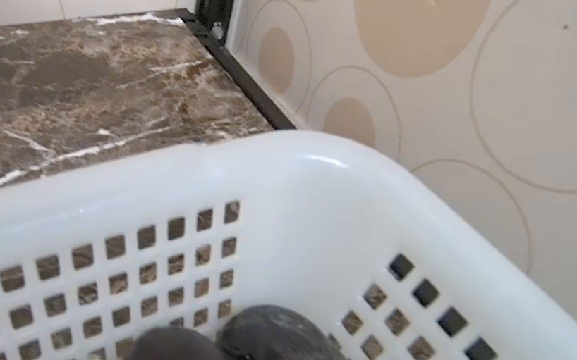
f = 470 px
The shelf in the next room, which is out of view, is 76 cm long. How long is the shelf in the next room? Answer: The shelf in the next room is 76 cm long.
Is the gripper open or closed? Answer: It's not possible to tell, as only dark rounded shapes show at the bottom edge and they may not be the gripper.
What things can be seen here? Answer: White plastic basket, brown marbled surface, wall with circles, dark rounded shapes
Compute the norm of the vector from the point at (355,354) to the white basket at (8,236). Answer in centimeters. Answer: They're about 12.4 cm apart.
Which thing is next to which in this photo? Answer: White basket next to the patterned wall
